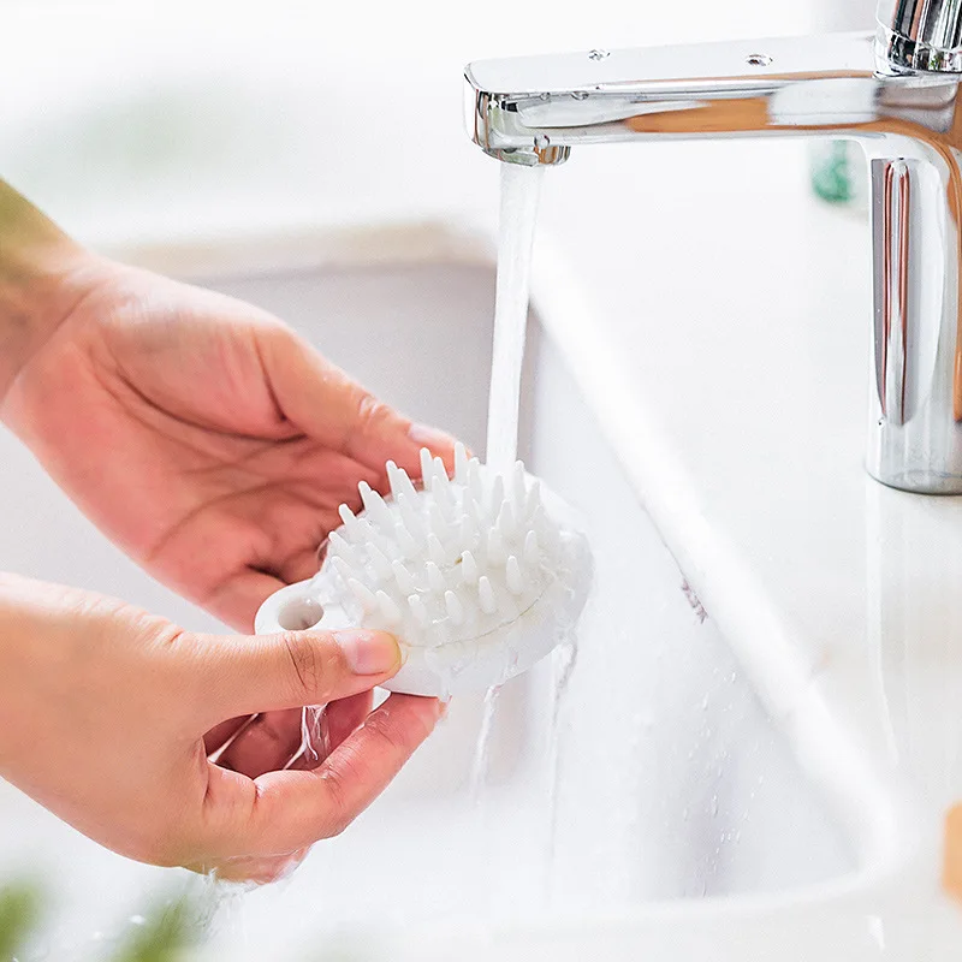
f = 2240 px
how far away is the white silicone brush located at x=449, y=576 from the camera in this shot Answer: 0.625 m
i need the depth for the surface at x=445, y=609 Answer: 0.619 m
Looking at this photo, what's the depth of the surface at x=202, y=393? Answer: 0.755 m
